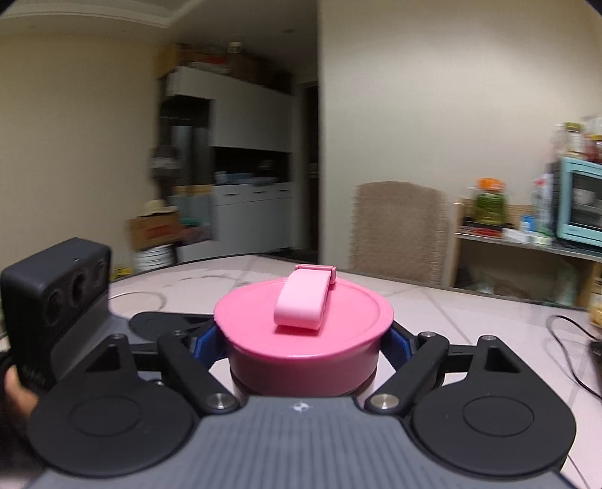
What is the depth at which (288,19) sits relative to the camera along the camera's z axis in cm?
175.0

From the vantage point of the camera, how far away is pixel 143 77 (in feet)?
5.905

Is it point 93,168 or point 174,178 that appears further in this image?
point 174,178

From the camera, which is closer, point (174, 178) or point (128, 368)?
point (128, 368)

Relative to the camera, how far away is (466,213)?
1.066 m

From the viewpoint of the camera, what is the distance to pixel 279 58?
251.2 centimetres

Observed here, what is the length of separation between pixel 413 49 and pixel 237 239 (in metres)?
2.205

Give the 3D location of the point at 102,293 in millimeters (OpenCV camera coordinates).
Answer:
(-129, 25, 146)

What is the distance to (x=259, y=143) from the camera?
2745 mm

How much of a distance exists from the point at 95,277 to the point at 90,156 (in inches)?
89.74

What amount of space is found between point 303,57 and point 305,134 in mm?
952

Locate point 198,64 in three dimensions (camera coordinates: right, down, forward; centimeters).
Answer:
(-91.3, -166.9, 191.8)

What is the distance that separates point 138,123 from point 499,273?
272.1 cm

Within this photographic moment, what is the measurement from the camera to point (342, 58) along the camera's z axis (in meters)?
1.260

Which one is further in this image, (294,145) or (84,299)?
(294,145)

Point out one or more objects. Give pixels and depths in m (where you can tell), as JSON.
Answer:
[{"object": "pink cap", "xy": [305, 339], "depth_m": 0.109}, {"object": "black cable", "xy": [567, 358]}]

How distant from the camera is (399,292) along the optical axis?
1.704 feet

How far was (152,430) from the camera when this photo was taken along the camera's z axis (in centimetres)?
4.1
